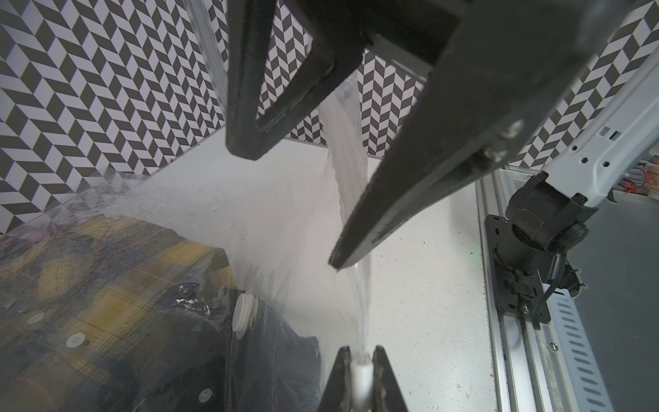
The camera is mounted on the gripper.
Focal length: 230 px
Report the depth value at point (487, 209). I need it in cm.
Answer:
Roughly 45.3cm.
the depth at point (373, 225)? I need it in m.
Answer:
Roughly 0.071m.
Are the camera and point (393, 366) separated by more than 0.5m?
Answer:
No.
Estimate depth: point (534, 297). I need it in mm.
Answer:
Roughly 331mm.
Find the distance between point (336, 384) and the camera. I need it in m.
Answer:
Roughly 0.070m.
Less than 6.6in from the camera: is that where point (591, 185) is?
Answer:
No.
